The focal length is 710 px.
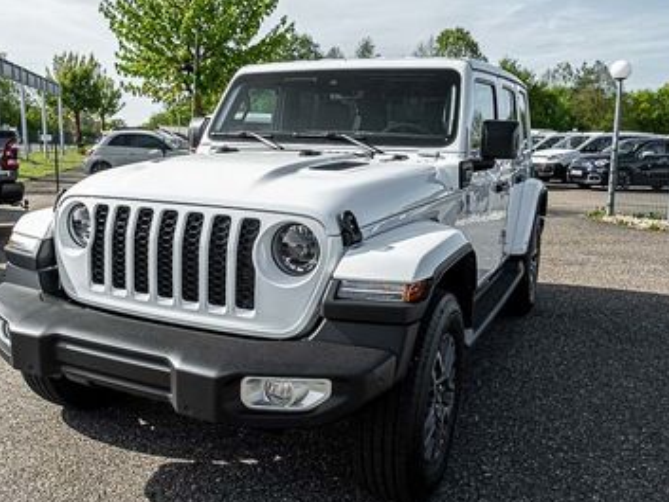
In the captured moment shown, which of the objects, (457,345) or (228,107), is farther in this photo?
(228,107)

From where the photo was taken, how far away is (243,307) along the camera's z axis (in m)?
2.62

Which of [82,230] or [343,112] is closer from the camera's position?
[82,230]

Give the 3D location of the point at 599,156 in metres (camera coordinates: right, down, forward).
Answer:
(7.51, -2.71, 21.17)

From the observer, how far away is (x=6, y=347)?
281 cm

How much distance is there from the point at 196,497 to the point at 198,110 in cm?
1868

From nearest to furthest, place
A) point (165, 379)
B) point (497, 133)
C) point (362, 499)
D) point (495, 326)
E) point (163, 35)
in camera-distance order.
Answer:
point (165, 379) → point (362, 499) → point (497, 133) → point (495, 326) → point (163, 35)

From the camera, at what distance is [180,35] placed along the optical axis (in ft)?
68.1

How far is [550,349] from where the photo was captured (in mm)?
5228

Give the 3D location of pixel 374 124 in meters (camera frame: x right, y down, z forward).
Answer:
(0.22, -0.72, 4.05)

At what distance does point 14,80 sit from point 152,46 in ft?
14.8

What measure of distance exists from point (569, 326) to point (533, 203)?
1032 mm

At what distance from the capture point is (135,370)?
2493mm

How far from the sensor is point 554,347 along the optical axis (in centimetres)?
528

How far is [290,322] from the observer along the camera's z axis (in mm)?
2579

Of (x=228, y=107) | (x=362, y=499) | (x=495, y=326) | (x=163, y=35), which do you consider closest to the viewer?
(x=362, y=499)

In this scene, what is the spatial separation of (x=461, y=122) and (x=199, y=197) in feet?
5.89

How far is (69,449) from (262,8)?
2015 cm

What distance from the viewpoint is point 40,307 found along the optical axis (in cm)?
283

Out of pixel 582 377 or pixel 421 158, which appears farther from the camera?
pixel 582 377

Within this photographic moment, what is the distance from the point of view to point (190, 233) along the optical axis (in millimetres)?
2692

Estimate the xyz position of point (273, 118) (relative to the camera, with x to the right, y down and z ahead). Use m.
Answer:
(-0.37, -0.81, 4.29)

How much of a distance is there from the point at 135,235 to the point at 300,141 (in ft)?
4.92
